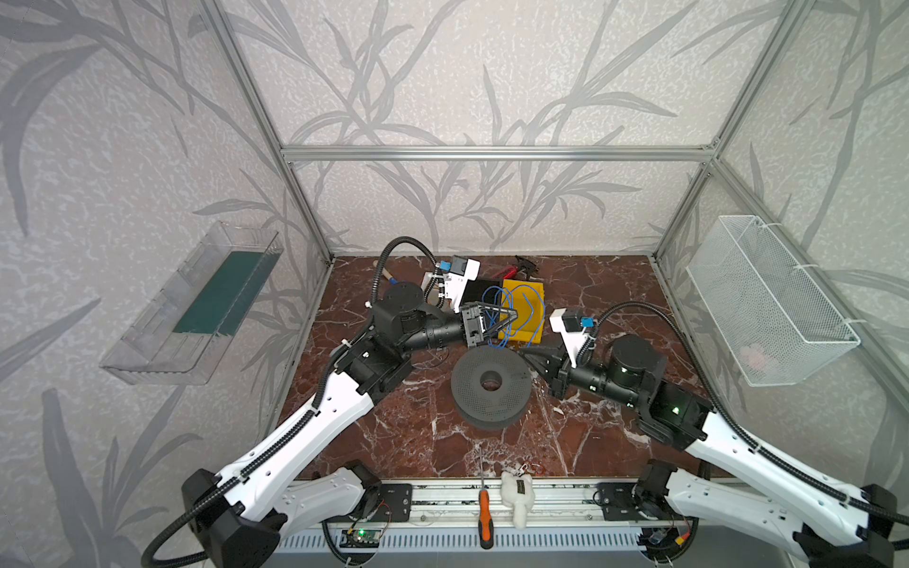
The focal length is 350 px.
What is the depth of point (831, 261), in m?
0.680
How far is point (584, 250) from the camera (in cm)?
128.1
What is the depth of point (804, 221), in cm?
73.6
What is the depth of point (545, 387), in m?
0.926
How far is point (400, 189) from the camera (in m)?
1.075
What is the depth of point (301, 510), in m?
0.503
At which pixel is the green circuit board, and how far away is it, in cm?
(360, 538), 72.1 cm
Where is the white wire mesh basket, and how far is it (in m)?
(782, 321), 0.633 m
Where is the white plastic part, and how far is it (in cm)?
(517, 491), 73.5 cm
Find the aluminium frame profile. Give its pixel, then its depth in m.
(290, 154), 0.957 m
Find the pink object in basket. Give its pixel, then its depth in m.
(750, 354), 0.749 m
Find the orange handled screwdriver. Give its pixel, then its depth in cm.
(485, 526), 69.9 cm
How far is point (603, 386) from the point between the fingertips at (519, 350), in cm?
15.5
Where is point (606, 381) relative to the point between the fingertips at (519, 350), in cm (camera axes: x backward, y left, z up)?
9.2, -12.6, -3.2
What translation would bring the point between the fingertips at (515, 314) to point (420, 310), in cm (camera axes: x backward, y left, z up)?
10.0, 14.6, 1.3
